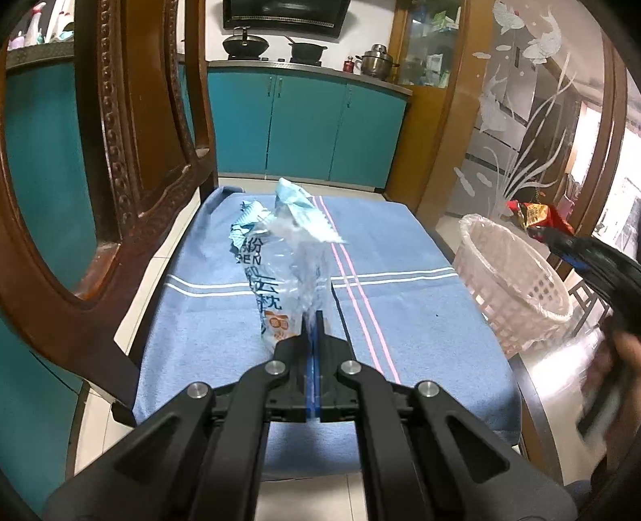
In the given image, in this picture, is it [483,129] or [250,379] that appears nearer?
[250,379]

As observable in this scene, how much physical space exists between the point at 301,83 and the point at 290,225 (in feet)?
4.88

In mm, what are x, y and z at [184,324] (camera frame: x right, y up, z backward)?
(-131, -62, -210)

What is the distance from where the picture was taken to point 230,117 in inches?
49.44

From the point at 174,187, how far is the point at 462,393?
37.6 cm

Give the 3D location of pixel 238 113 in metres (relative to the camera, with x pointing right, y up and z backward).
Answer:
(-0.488, 0.885, -1.249)

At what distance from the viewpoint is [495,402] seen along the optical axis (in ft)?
0.60

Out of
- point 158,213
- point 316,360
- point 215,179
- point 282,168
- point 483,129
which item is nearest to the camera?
point 316,360

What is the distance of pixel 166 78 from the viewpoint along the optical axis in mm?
185

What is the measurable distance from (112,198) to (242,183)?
1449mm

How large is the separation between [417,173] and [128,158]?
144.5cm

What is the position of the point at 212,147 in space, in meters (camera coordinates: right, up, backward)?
(-0.184, 0.195, -0.367)

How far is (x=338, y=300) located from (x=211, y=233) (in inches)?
8.04

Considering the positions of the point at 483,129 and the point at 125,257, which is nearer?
the point at 125,257

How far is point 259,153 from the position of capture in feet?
4.72

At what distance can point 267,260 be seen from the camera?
0.361 feet

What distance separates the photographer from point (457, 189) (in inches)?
39.05

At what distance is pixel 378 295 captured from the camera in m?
0.29

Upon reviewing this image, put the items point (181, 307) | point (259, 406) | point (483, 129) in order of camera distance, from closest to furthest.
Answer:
point (259, 406), point (181, 307), point (483, 129)

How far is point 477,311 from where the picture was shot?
287mm

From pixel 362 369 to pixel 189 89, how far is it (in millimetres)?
428

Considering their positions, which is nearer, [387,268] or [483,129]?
[387,268]

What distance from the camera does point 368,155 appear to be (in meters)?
1.54
